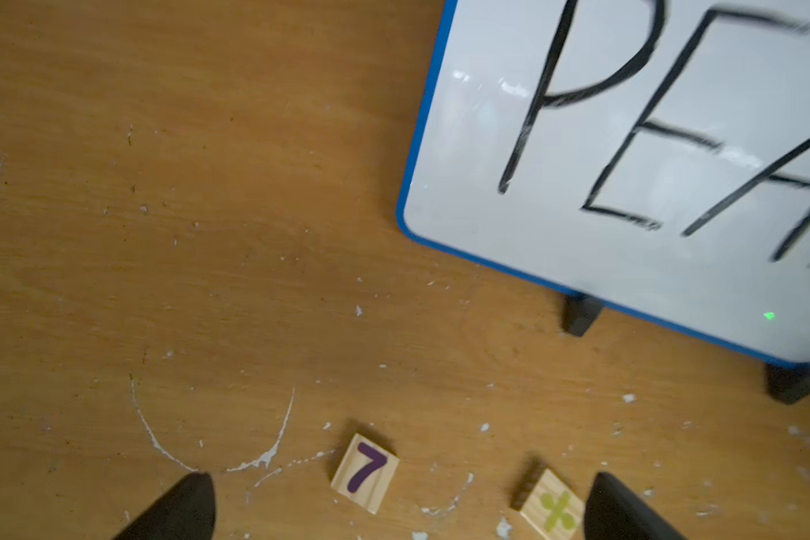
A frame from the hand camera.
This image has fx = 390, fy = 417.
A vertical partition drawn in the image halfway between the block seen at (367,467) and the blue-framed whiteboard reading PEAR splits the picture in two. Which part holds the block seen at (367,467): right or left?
Left.

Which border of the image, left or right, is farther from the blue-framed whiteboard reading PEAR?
Left.

